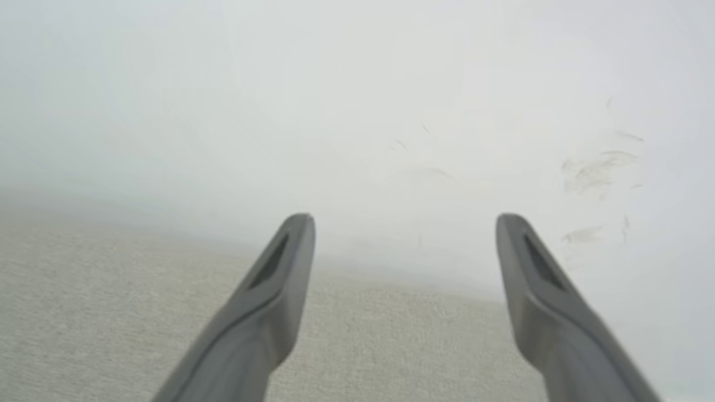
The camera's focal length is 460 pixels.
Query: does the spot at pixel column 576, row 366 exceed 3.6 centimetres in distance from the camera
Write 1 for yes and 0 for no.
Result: 1
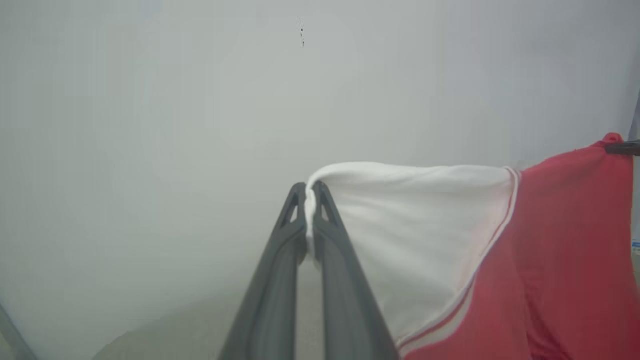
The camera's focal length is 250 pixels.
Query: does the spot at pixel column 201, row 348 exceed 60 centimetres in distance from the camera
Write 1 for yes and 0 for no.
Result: 0
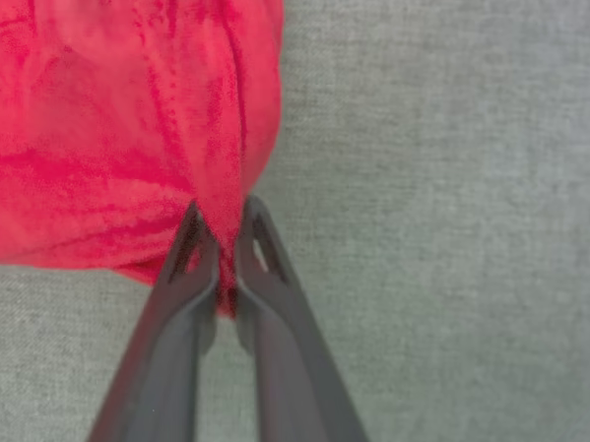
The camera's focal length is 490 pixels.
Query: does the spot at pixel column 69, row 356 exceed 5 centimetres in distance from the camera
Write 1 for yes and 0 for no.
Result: 1
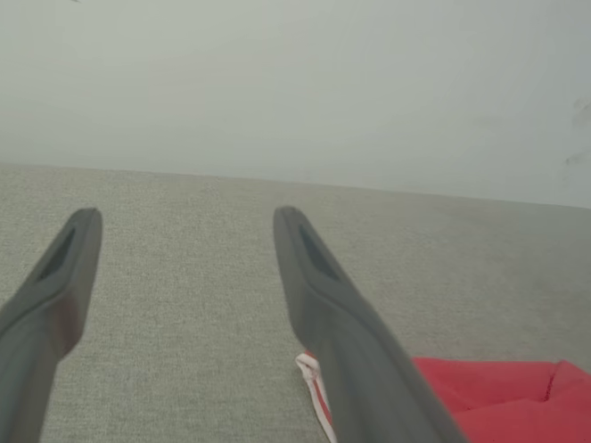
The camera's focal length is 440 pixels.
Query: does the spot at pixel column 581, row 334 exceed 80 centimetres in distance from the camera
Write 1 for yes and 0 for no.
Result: 0
